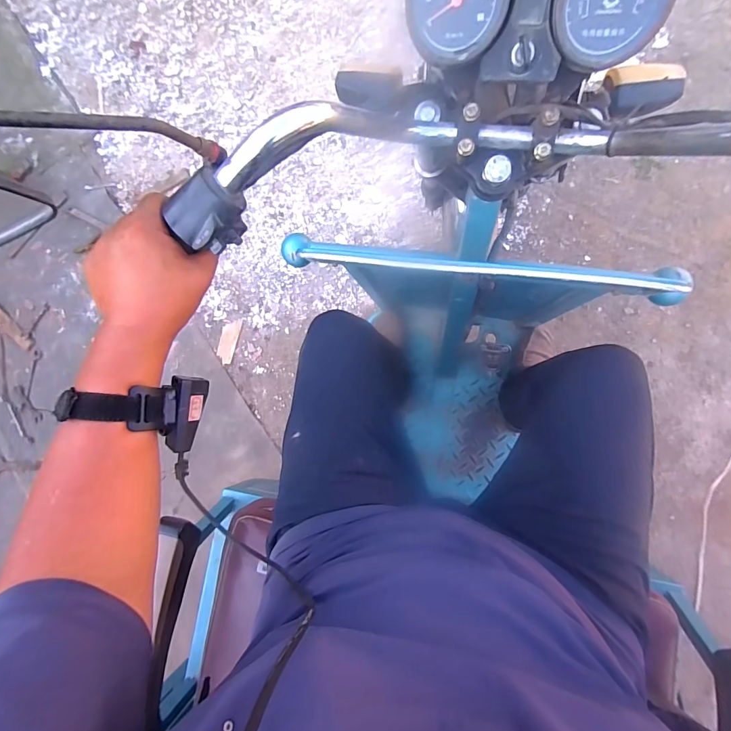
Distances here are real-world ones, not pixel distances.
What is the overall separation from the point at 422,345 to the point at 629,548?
599 millimetres

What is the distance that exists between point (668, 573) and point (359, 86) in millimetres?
1302

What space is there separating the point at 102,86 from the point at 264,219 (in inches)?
32.69

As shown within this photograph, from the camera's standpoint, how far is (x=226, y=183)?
0.325m

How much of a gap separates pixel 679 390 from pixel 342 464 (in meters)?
1.080

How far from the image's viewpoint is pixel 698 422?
105.0 centimetres

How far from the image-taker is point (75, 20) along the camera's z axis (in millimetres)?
1518

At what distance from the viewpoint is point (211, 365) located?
4.251 feet

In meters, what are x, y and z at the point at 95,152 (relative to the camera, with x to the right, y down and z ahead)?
(-0.978, -0.769, 1.438)

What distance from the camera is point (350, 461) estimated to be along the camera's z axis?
0.464 meters

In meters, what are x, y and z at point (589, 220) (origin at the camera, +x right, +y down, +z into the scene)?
(0.668, -0.431, 1.181)

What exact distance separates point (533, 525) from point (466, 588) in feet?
0.556

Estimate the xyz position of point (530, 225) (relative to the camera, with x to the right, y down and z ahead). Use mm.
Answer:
(499, -426, 1201)

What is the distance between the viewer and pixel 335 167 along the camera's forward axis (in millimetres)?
1332

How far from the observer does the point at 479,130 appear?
16.35 inches

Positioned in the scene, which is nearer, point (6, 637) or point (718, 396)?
point (6, 637)

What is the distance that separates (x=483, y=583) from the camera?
28.8 cm

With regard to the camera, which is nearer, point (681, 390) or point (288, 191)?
point (681, 390)

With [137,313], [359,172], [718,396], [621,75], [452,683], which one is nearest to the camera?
[452,683]

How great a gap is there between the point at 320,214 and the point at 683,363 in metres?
1.161

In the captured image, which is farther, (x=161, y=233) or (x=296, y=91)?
(x=296, y=91)

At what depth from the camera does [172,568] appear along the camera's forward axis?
0.483 meters

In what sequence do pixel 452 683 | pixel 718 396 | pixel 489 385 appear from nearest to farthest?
1. pixel 452 683
2. pixel 489 385
3. pixel 718 396
